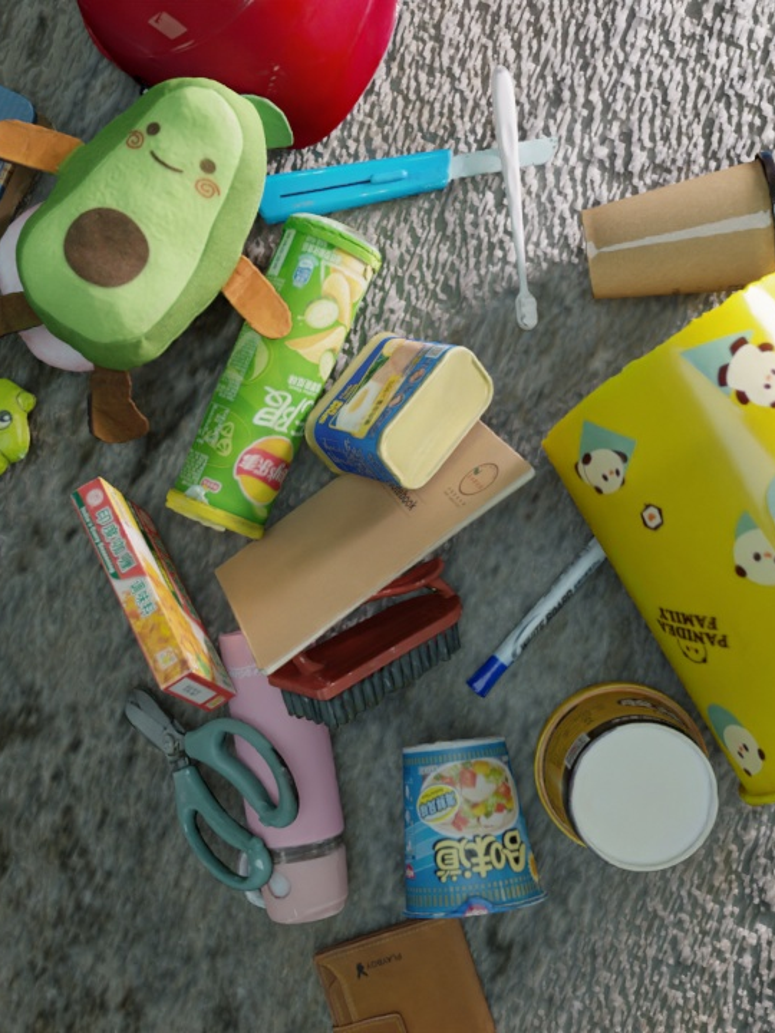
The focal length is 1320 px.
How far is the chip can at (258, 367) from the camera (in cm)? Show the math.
Edge pixels: (340, 224), (210, 528)
True span across the view ≈ 22.5 cm
Apparent span = √((340 − 210)² + (528 − 224)²) = 331 px
Distance from the camera = focal length × true span ÷ apparent span = 1320 × 22.5 ÷ 331 = 89.7 cm
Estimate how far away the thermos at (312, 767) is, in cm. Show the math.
Edge pixels: (242, 633), (273, 922)
True span across the view ≈ 20.0 cm
Apparent span = √((273 − 242)² + (922 − 633)²) = 291 px
Distance from the camera = focal length × true span ÷ apparent span = 1320 × 20.0 ÷ 291 = 90.7 cm
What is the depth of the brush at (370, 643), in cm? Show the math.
Edge pixels: (287, 709), (456, 594)
True span across the view ≈ 13.5 cm
Apparent span = √((456 − 287)² + (709 − 594)²) = 204 px
Distance from the camera = focal length × true span ÷ apparent span = 1320 × 13.5 ÷ 204 = 87.4 cm
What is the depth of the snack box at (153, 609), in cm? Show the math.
Edge pixels: (92, 479), (209, 711)
True span across the view ≈ 17.2 cm
Apparent span = √((209 − 92)² + (711 − 479)²) = 260 px
Distance from the camera = focal length × true span ÷ apparent span = 1320 × 17.2 ÷ 260 = 87.3 cm
